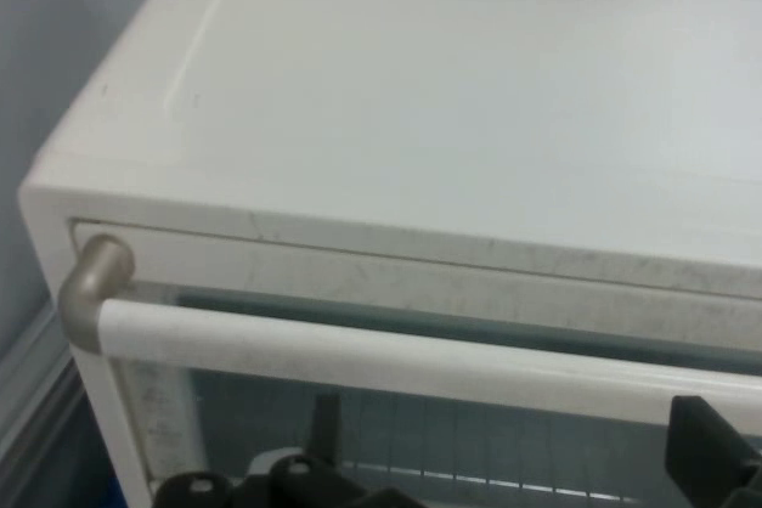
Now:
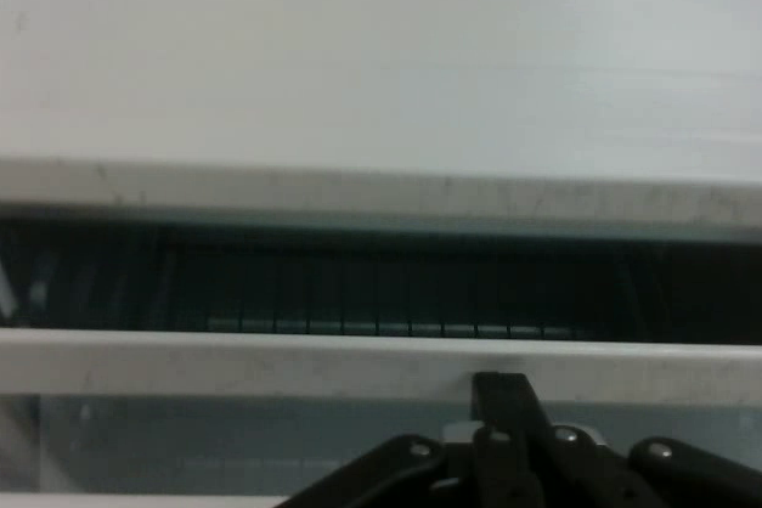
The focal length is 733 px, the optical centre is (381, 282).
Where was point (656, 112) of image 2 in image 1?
[654, 201]
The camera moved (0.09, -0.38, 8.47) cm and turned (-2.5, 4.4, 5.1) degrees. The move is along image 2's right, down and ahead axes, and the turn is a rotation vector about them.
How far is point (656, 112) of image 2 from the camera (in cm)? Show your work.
Match in image 1: (654, 201)
Lens distortion: small
Without the rotation = (654, 201) rotated by (2.5, -4.4, -5.1) degrees = (584, 150)
Shift in x = 584 − 656 = -72 px
Pixels from centre = 584 − 381 = 203 px
Depth = (focal length × move right − pixels from centre × move ahead) ÷ shift = (733 × 0.09 − 203 × 8.47) ÷ (-72) = (65.97 − 1719.41) ÷ (-72) = -1653.44 ÷ (-72) = 23.0 cm
